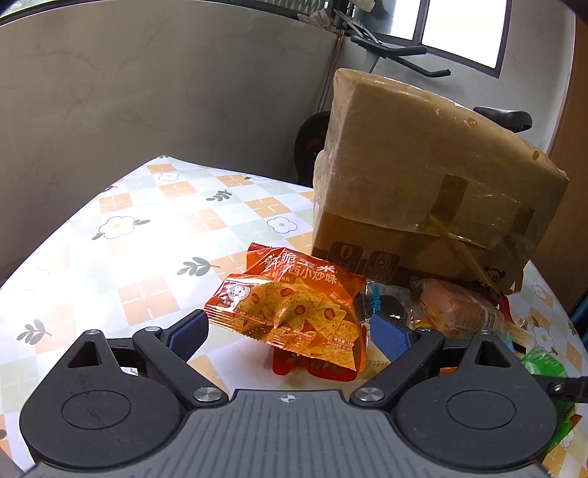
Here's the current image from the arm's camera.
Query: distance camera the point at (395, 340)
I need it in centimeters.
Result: 11.2 cm.
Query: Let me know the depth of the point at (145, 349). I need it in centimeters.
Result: 7.7 cm.
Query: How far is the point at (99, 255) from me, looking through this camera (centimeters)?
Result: 27.8 cm.
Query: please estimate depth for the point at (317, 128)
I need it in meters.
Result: 1.271 m.
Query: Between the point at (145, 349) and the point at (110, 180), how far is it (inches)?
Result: 42.7 in.
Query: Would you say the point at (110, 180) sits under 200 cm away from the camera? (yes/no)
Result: Yes.
